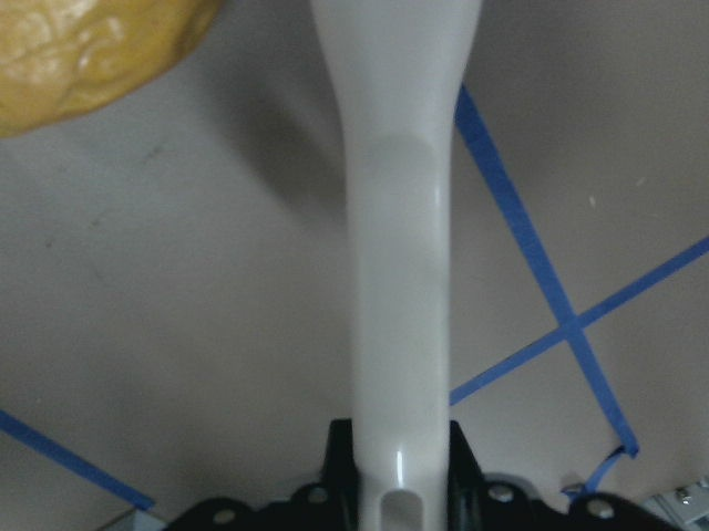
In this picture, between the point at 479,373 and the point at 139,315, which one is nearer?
the point at 139,315

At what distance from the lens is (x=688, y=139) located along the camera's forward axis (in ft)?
0.755

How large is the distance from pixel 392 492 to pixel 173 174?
13.3cm

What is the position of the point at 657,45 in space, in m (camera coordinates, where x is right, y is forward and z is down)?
(0.119, 0.204, -0.087)

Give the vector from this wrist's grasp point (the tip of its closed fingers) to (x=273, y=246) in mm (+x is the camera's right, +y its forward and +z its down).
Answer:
(-47, 51, -67)

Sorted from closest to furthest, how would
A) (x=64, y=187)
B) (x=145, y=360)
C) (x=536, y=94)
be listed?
(x=64, y=187) < (x=536, y=94) < (x=145, y=360)

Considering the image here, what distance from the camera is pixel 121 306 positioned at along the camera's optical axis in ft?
0.687

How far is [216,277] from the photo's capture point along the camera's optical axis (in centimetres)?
21.2

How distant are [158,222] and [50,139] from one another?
45 mm

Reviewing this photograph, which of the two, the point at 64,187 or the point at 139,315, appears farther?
the point at 139,315

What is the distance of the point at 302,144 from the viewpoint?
0.193m

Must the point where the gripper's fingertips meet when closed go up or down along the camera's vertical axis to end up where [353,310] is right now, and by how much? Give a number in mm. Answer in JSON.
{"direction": "up", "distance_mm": 49}

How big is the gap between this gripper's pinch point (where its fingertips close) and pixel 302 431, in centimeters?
12.0

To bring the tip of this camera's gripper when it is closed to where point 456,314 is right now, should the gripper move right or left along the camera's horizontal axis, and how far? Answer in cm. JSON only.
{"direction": "right", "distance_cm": 3.6}

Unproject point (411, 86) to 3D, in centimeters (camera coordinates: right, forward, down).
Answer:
(1.0, 10.6, -3.6)

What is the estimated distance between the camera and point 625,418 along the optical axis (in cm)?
32.7

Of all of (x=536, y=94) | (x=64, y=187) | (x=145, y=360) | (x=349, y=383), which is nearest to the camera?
(x=64, y=187)

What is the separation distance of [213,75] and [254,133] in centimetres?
2.4

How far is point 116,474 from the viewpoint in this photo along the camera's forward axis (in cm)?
25.5

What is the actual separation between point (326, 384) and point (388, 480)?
5.29 inches

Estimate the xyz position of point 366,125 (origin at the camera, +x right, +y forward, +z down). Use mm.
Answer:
(1, 109, -29)

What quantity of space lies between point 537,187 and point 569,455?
7.90 inches

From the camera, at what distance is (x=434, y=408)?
120 millimetres

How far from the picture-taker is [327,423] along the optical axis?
0.268 m

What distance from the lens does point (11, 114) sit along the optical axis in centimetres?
14.8

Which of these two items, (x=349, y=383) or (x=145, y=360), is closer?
(x=145, y=360)

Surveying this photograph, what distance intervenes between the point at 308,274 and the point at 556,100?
125mm
